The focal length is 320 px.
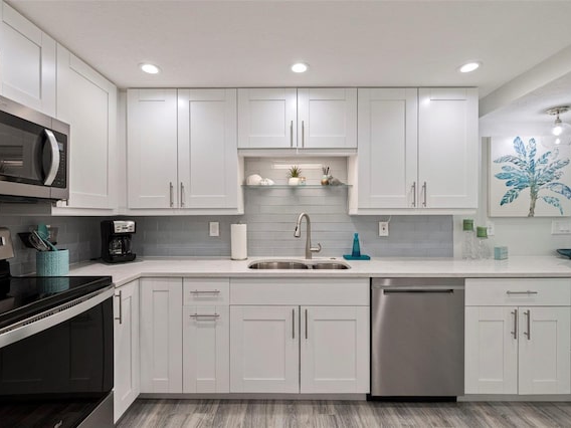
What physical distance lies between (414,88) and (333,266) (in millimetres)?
1524

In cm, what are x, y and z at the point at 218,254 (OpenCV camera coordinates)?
(-59, 36, 280)

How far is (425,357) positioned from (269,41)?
7.28ft

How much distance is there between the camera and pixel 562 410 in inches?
82.8

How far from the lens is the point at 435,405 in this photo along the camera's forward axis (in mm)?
2154

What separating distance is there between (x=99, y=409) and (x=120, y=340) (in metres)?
0.39

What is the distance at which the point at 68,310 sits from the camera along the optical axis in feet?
4.47

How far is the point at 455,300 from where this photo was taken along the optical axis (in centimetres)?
211

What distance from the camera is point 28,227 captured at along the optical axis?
6.41 feet

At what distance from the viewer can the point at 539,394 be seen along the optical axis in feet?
6.98

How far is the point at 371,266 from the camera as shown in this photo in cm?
231

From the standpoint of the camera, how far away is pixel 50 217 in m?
2.17

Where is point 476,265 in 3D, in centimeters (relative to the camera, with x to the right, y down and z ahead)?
(143, 39, 237)

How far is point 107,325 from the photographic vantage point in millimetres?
1689

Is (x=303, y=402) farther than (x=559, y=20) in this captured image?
Yes

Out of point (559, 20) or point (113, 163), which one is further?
point (113, 163)

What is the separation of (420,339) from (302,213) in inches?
50.2

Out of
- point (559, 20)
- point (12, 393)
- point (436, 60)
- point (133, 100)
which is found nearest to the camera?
point (12, 393)

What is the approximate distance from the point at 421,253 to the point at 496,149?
1165 millimetres

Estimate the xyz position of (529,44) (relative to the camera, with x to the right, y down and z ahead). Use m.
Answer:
(1.41, -0.98, 1.83)

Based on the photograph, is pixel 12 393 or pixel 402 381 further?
pixel 402 381

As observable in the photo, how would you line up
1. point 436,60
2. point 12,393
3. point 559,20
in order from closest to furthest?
1. point 12,393
2. point 559,20
3. point 436,60

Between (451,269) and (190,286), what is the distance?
70.9 inches
